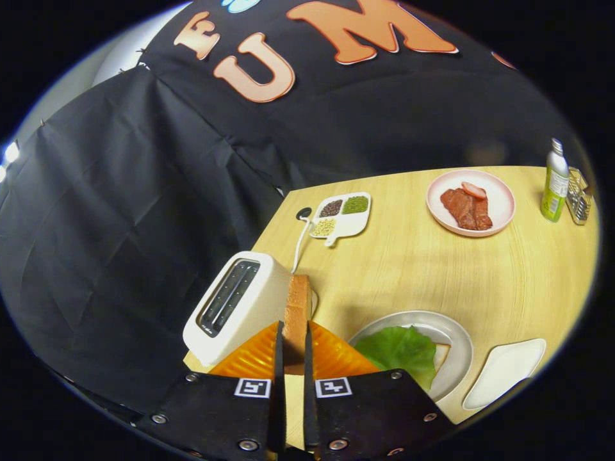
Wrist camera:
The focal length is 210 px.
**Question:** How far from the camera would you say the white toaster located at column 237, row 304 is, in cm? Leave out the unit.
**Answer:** 24.7

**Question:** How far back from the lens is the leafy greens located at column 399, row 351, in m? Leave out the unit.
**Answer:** 0.222

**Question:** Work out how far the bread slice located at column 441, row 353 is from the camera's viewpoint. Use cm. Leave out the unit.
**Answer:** 18.9

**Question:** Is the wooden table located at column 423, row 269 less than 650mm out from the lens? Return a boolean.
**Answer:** True

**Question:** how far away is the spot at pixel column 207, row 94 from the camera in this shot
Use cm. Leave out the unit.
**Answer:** 66.2

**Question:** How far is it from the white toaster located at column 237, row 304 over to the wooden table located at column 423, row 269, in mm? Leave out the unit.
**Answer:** 306

